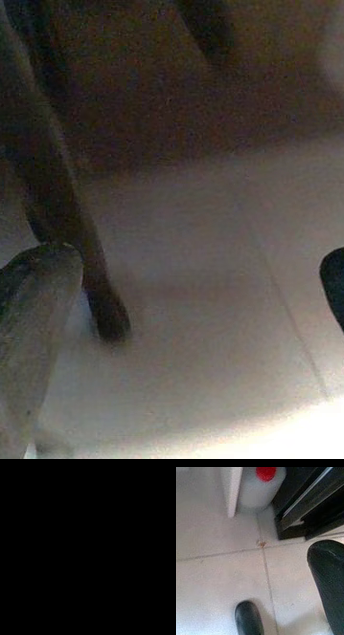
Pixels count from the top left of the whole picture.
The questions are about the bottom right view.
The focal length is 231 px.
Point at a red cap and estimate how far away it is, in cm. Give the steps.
Position in the image: (265, 470)
Endpoints: (255, 470), (275, 470)
Size in pixels = 275 − 255 = 20 px
Real size ≈ 4.1 cm
Depth = focal length × real size / size in pixels = 231 × 4.1 / 20 = 47.4 cm
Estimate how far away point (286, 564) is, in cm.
67.2
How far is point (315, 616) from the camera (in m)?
0.648
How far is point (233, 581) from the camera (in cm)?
66.3
